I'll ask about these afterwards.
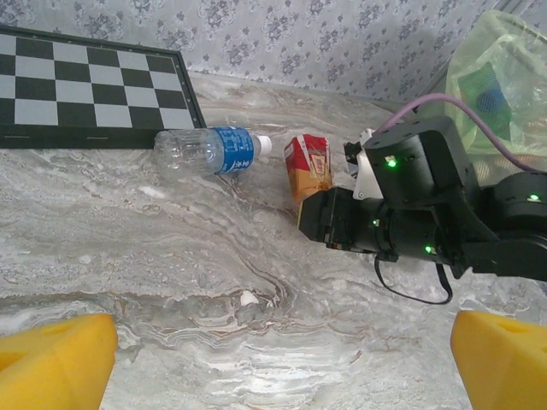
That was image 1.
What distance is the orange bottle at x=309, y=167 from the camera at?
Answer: approx. 46.7 cm
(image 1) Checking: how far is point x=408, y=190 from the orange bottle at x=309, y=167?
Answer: approx. 21.1 cm
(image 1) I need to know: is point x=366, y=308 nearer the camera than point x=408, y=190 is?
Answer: nope
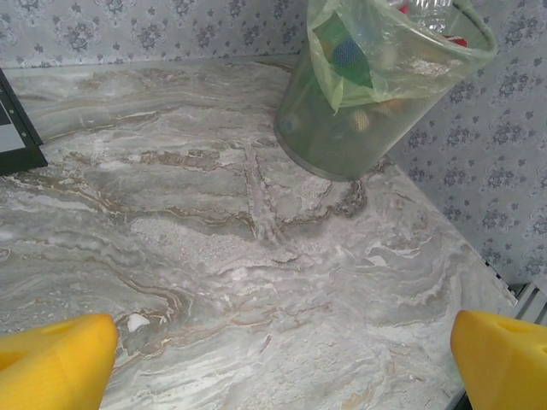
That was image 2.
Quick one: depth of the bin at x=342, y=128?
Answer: approx. 51.6 cm
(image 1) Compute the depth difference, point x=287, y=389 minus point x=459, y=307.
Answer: approx. -16.7 cm
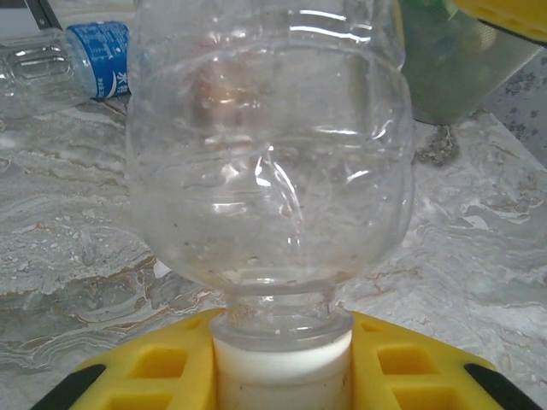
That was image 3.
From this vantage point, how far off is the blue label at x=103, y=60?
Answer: approx. 28.8 cm
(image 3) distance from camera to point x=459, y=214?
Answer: approx. 40.4 cm
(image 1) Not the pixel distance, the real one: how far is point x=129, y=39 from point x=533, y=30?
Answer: approx. 67.2 cm
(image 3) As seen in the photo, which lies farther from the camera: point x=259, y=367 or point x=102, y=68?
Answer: point x=102, y=68
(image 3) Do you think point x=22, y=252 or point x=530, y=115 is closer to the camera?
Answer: point x=22, y=252
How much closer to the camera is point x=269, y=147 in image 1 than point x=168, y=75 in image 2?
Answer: 11.4 cm
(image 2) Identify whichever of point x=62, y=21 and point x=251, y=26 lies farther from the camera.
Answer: point x=251, y=26
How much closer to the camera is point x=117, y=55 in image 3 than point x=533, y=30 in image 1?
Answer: 26.2 cm
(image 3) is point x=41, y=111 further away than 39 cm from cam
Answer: nope
